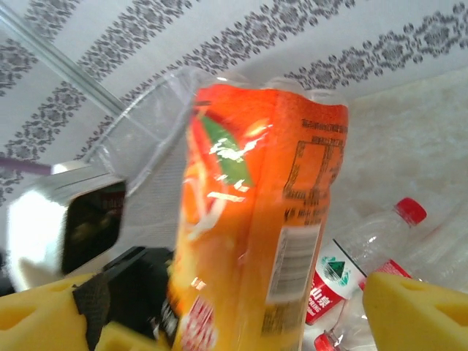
the bottle @ x=361, y=248 approach depth from the fingertips:
19.6 cm
the bottle @ x=361, y=248 left-right offset from the gripper axis:
right 14.9 cm
